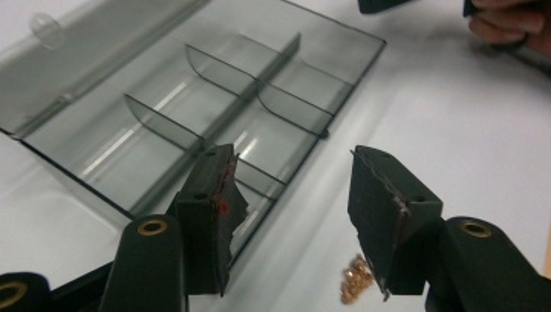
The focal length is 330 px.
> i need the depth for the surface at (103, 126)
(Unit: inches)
Looking through the camera, the surface at (103, 126) is about 8.2 in away.
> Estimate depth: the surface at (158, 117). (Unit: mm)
The surface at (158, 117) is at a depth of 198 mm.
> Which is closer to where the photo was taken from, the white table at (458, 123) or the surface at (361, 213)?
Weighing the white table at (458, 123) against the surface at (361, 213) for camera distance, the nearer is the surface at (361, 213).
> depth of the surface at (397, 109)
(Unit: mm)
The surface at (397, 109) has a depth from the camera of 248 mm.
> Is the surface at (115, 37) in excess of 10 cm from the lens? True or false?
true
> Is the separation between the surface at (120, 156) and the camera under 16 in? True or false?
true
